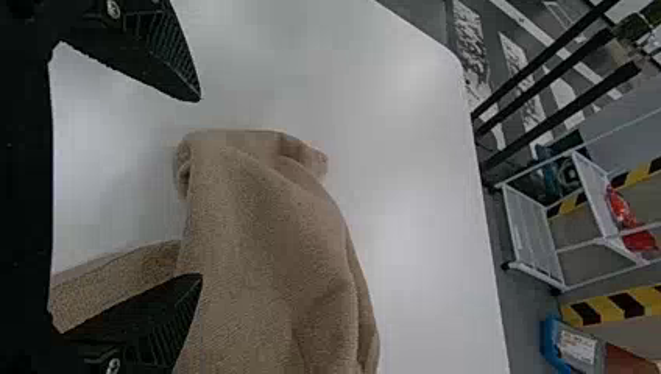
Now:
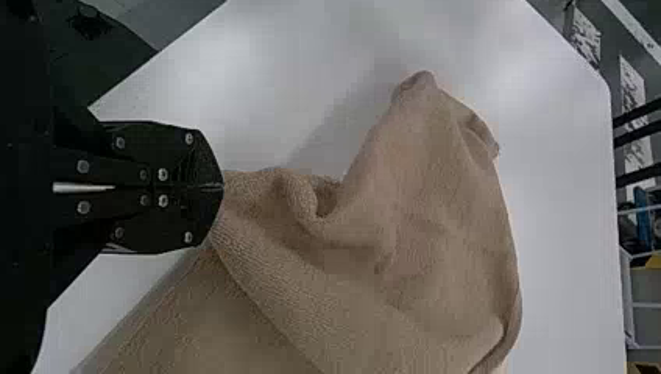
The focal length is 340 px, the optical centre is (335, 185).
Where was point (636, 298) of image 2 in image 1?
[558, 245]
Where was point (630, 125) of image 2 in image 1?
[519, 87]
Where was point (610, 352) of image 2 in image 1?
[485, 328]
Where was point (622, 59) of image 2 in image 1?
[502, 36]
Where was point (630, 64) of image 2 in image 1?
[509, 39]
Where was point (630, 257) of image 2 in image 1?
[545, 209]
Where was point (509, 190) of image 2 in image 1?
[350, 186]
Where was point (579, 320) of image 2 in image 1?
[447, 304]
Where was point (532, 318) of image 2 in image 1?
[390, 320]
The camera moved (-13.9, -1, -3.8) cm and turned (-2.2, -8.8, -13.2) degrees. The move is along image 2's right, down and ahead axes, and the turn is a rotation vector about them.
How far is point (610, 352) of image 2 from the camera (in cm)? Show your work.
Match in image 1: (485, 328)
Lens distortion: small
Without the rotation = (485, 328) rotated by (2.2, 8.8, 13.2) degrees = (510, 361)
Parallax in x = 510 − 610 = -100 px
Pixels from centre = 510 − 335 = 175 px
Depth = (focal length × move right − pixels from centre × move ahead) / parallax = (340 × (-13.9) − 175 × (-3.8)) / (-100) = (-4726 − (-665)) / (-100) = -4061 / (-100) = 40.6 cm
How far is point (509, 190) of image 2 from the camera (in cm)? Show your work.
Match in image 1: (350, 186)
Lens distortion: small
Without the rotation = (350, 186) rotated by (2.2, 8.8, 13.2) degrees = (404, 182)
Parallax in x = 404 − 509 = -105 px
Pixels from centre = 404 − 335 = 69 px
Depth = (focal length × move right − pixels from centre × move ahead) / parallax = (340 × (-13.9) − 69 × (-3.8)) / (-105) = (-4726 − (-262.2)) / (-105) = -4463.8 / (-105) = 42.5 cm
